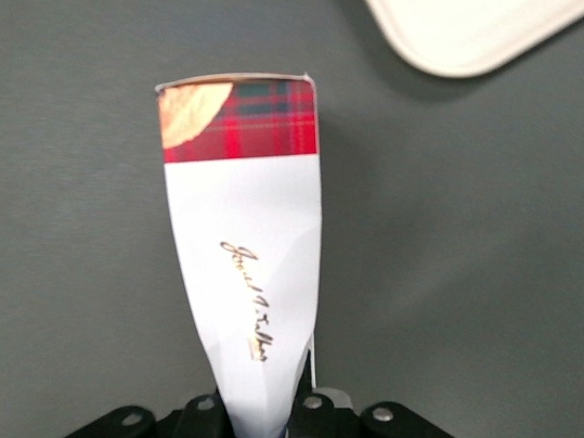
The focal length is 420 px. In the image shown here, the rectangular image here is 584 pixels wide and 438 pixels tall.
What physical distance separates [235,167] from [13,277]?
0.472 feet

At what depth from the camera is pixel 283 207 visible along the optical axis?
4.19 inches

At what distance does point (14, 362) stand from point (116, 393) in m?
0.048

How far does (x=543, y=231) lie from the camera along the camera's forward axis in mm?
187

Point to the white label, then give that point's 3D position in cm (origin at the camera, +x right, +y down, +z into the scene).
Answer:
(252, 290), at (-1.0, 1.8, 10.7)

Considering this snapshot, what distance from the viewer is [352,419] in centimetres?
11.3

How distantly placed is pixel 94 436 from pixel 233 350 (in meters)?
0.039

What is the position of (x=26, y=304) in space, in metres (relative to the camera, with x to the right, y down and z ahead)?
(-0.120, 0.038, 0.189)

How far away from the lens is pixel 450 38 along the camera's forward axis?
0.565 feet

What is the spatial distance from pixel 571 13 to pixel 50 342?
26.7 cm

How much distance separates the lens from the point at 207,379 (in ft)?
0.642

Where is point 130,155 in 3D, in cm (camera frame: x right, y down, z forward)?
(-6.8, -2.7, 17.9)

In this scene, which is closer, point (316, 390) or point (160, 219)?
point (316, 390)

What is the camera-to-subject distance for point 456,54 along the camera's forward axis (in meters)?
0.173

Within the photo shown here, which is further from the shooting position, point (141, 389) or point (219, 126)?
point (141, 389)

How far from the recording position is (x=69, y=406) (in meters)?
0.195

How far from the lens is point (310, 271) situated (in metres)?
0.112
